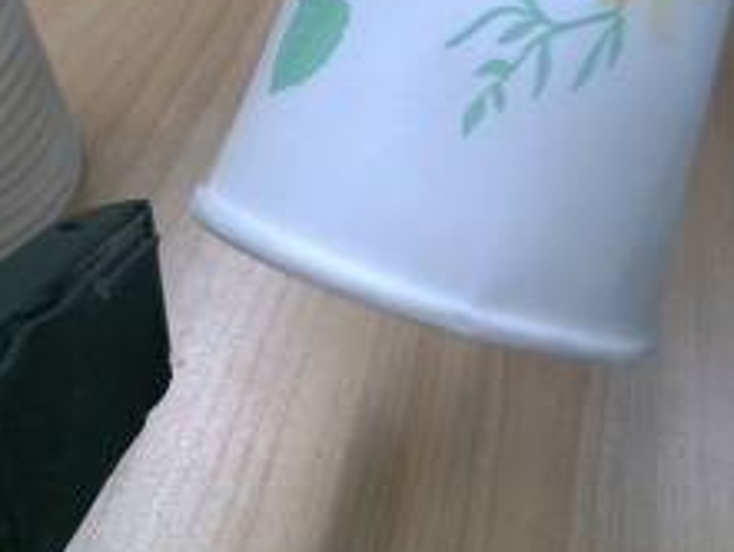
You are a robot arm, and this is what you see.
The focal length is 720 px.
[request] Please tell me the depth of point (x=655, y=367) as seen from the camera. Roughly is fine.
[reply] 177 mm.
[request] Please tell me the depth of point (x=669, y=104) as seen from the camera. Roughly is fine.
[reply] 81 mm.
[request] Please tell me the depth of point (x=655, y=410) as seen from the camera. Roughly is fine.
[reply] 171 mm.
[request] Please tell me the depth of point (x=367, y=550) as seen from the camera. Roughly is fine.
[reply] 153 mm.
[request] Please tell me the depth of point (x=536, y=417) as seen from the camera. Roughly is fine.
[reply] 169 mm.
[request] Please tell me the depth of point (x=636, y=267) as seen from the camera. Roughly is fine.
[reply] 84 mm.
[request] Estimate depth: point (x=682, y=417). Roughly is fine.
[reply] 170 mm.
